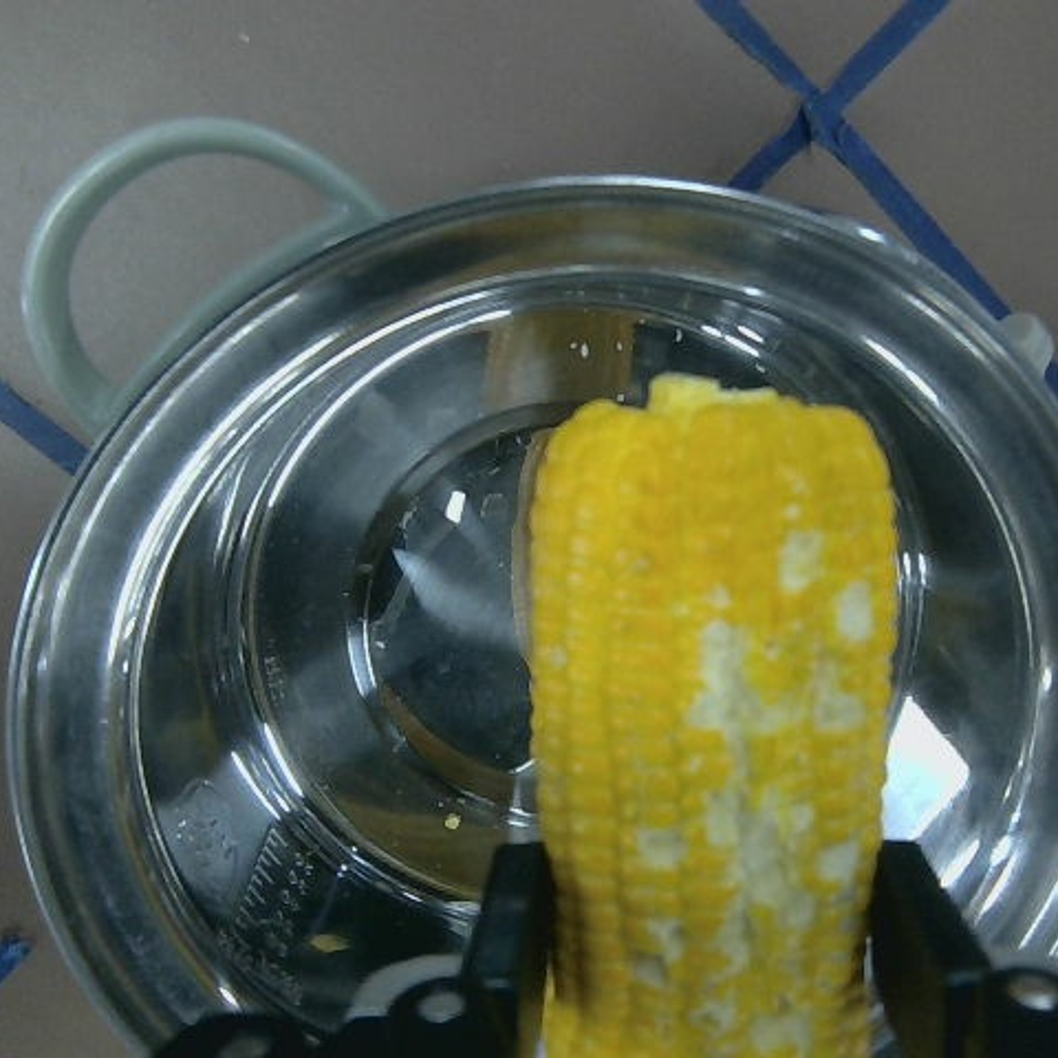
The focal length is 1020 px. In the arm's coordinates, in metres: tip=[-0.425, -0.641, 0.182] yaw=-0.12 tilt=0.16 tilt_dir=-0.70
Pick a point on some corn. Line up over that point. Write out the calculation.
Corn: at (708, 662)
Spot straight below the gripper: (704, 899)
Gap right in the image ≈ -0.002 m
Gap up in the image ≈ 0.044 m
Image right, in the arm's axes = (cos(yaw), sin(yaw)) = (cos(-0.12), sin(-0.12)) = (0.993, -0.120)
Image up, in the arm's axes = (-sin(yaw), cos(yaw)) = (0.120, 0.993)
Move = gap right · image right + gap up · image up = -0.002 · (0.993, -0.120) + 0.044 · (0.120, 0.993) = (0.003, 0.044) m
New position = tip + move = (-0.425, -0.641) + (0.003, 0.044) = (-0.422, -0.597) m
Length of the move = √(0.003² + 0.044²) = 0.044 m
Lined up before the move (within 0.02 m)? 0.044 ≥ 0.02, so no
